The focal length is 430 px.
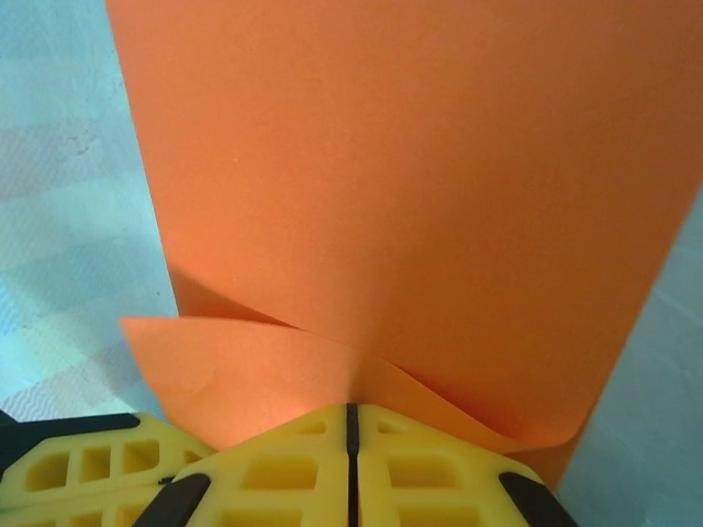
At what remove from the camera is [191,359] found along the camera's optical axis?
11.7 cm

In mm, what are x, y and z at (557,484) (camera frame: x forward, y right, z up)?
(70, 34, -36)

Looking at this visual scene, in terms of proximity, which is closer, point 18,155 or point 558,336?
point 558,336

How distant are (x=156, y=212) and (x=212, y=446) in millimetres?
72

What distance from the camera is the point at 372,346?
8.2cm

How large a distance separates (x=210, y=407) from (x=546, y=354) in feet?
0.317

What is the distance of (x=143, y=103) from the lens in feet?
0.318

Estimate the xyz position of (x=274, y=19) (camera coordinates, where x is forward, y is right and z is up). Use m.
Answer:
(0.068, -0.011, 0.039)

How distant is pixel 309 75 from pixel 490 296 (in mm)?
45

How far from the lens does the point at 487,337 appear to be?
6.7cm

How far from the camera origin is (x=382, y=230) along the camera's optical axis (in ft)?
0.233

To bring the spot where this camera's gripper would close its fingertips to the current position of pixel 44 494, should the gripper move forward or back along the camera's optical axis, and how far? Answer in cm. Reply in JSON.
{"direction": "forward", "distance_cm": 2.5}

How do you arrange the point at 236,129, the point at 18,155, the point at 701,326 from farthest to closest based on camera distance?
1. the point at 18,155
2. the point at 236,129
3. the point at 701,326

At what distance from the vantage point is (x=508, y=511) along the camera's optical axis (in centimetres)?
5.4

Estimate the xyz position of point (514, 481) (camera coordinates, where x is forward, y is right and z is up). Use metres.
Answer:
(0.060, 0.024, -0.030)

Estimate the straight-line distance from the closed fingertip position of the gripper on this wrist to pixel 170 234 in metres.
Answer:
0.065

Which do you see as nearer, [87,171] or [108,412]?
[87,171]

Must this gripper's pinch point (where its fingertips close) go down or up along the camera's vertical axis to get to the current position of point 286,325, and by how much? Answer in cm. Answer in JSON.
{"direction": "up", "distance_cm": 2.2}

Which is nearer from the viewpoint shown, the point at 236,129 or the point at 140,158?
the point at 236,129

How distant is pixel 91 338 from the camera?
0.190 meters

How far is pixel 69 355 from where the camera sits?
224 mm

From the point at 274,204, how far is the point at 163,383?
0.256ft

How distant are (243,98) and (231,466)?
0.062 metres

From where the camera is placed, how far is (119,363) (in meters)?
0.181

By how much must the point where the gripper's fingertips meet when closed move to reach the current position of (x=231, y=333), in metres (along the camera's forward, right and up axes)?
(0.011, -0.029, 0.019)

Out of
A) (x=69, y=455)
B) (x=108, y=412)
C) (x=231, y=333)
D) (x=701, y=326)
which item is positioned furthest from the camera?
(x=108, y=412)
